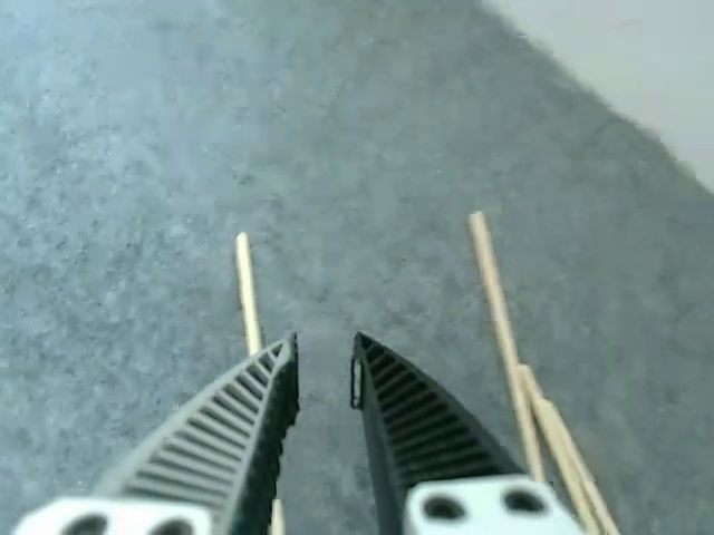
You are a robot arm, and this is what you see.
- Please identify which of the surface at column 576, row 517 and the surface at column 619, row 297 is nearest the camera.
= surface at column 576, row 517
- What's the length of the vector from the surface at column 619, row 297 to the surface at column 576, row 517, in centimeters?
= 14.7
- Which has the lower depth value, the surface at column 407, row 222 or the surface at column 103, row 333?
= surface at column 103, row 333
